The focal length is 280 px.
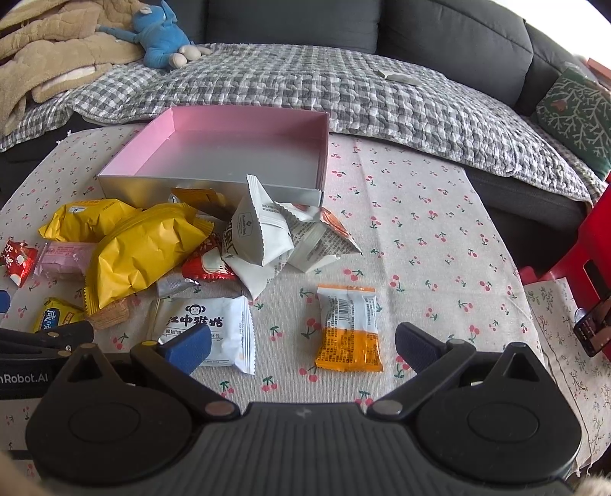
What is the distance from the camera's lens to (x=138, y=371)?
7.6 centimetres

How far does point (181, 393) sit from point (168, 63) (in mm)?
793

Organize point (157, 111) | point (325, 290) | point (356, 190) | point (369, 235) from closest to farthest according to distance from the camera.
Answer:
point (325, 290)
point (369, 235)
point (356, 190)
point (157, 111)

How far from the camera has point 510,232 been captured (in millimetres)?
541

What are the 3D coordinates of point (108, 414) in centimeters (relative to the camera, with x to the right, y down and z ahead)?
(-4.3, 3.4, 4.5)

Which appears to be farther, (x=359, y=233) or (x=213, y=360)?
(x=359, y=233)

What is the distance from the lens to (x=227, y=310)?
0.665ft

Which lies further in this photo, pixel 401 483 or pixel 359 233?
pixel 359 233

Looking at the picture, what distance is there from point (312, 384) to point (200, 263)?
12.0 centimetres

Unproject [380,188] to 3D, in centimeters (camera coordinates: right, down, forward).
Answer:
(9.7, -8.9, 34.3)

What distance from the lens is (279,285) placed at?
23.9 centimetres

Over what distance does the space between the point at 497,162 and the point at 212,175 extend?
47.5 cm

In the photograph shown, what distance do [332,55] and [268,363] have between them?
74.9 cm

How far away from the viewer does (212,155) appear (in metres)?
0.35

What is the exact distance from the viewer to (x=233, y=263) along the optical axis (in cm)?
21.3

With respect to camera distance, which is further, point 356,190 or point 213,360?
point 356,190

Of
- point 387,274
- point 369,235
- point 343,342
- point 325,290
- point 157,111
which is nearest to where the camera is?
point 343,342

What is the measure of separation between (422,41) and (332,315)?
0.92 metres

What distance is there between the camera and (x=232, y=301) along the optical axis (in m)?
0.21

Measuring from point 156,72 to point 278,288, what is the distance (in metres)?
0.70

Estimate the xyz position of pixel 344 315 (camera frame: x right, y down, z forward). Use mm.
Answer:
(31, 43, 212)

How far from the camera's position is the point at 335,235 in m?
0.21

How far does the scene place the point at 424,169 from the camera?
392mm
